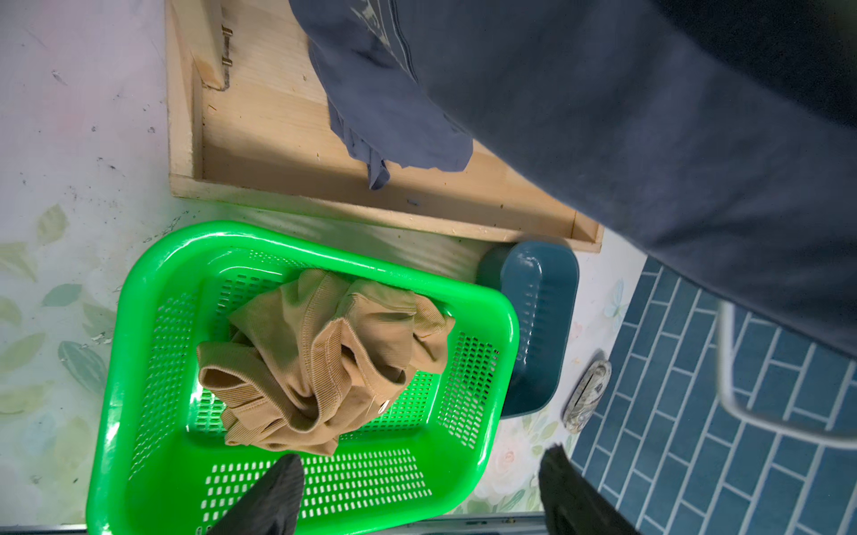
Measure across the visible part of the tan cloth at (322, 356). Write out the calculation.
Real size: about 17.4 cm
Endpoints: (273, 290), (369, 420)
Size in the image = sqrt((369 - 273)^2 + (420 - 290)^2) = 162 px
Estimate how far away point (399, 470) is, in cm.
39.3
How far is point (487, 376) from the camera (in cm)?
39.0
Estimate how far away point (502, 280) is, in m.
0.385
